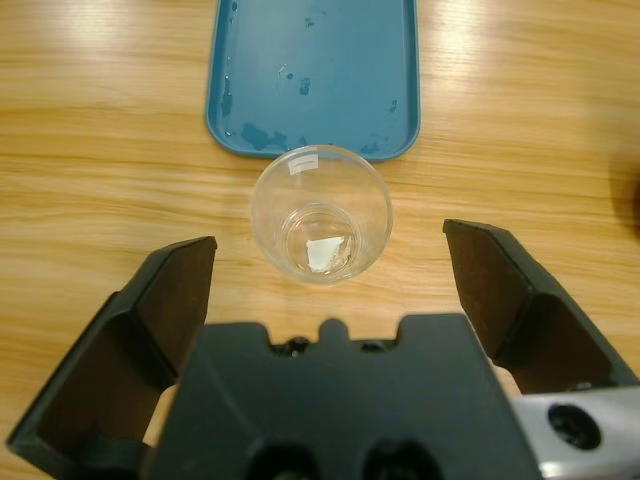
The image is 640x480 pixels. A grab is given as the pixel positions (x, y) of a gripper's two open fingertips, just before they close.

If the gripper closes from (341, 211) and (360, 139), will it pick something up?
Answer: Yes

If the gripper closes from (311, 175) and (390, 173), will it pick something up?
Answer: No

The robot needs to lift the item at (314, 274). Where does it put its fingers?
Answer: [[248, 266], [299, 240]]

